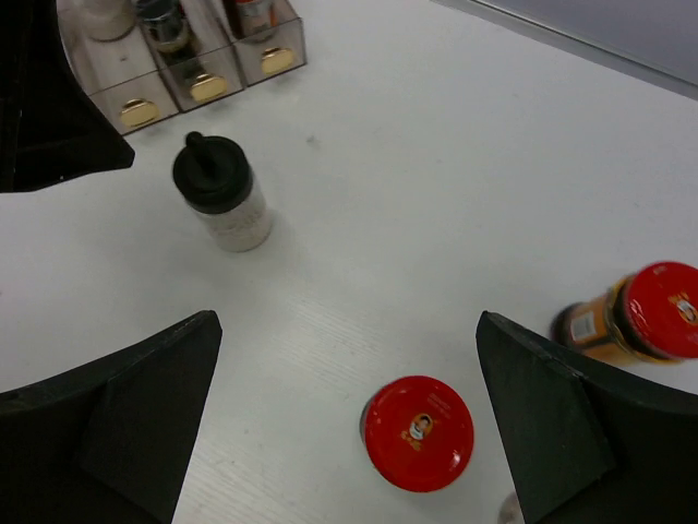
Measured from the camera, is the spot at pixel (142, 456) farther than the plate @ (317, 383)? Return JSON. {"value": null}
Where in the image can you see the compartment tray? Return JSON. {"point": [176, 97]}
